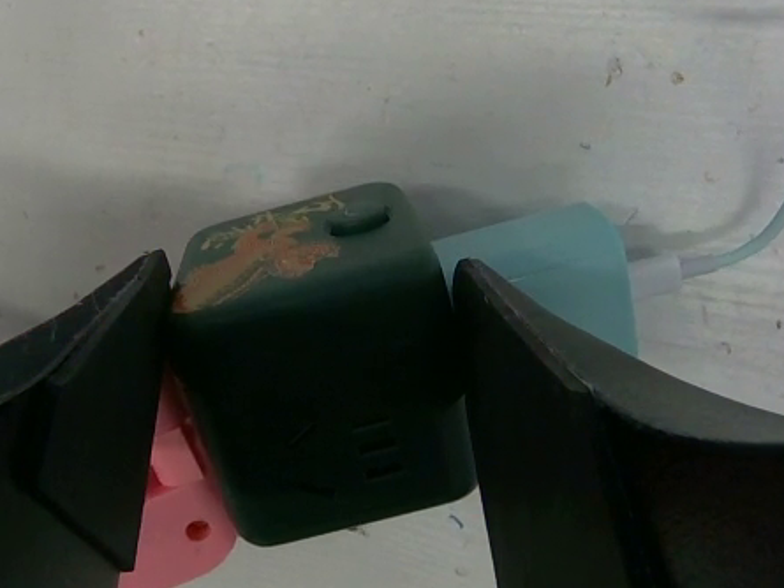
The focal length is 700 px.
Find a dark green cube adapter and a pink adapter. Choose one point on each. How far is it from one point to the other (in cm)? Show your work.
Dark green cube adapter: pixel (316, 337), depth ≈ 12.9 cm
Pink adapter: pixel (187, 539), depth ≈ 15.9 cm
Offset in the image plane ≈ 6.1 cm
Depth offset = 15.9 - 12.9 = 3.0 cm
Straight-line distance = sqrt(offset in the image plane^2 + depth offset^2) = sqrt(6.1^2 + 3.0^2) = 6.8 cm
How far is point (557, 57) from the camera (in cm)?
17.9
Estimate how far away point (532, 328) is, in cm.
10.2
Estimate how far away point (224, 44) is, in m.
0.206
